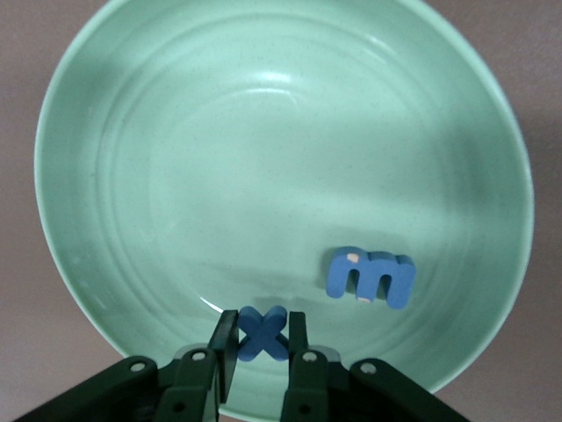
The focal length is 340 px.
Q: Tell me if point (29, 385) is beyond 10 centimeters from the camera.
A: Yep
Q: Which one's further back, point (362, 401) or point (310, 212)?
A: Point (310, 212)
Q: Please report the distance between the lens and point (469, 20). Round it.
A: 12 centimeters
